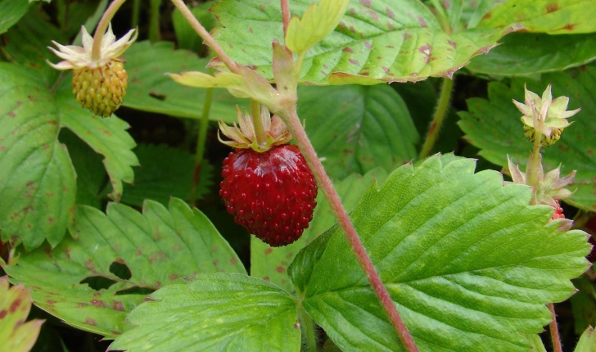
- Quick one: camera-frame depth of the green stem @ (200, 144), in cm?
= 16.5
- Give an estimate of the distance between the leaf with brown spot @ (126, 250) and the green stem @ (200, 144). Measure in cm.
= 3.0
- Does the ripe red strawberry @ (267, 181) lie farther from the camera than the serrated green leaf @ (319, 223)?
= No
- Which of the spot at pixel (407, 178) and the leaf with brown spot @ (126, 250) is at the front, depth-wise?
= spot at pixel (407, 178)
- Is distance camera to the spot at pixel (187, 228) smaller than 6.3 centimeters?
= No
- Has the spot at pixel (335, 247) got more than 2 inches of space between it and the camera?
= Yes
